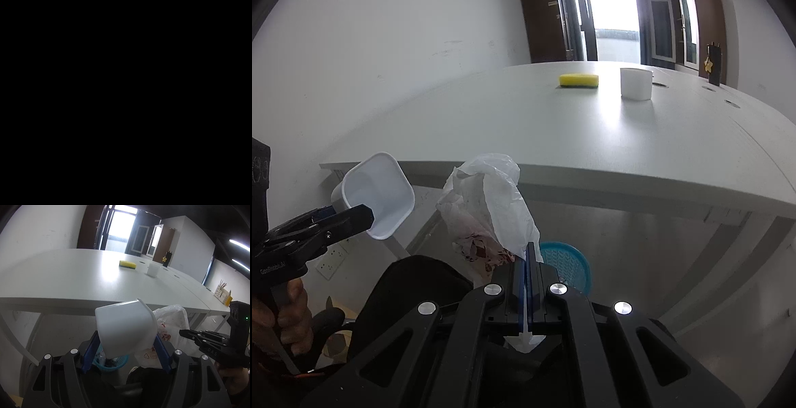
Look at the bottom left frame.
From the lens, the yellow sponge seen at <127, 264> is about 514 millimetres away.
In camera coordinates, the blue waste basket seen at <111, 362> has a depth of 677 millimetres.
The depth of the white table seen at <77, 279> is 277 millimetres.
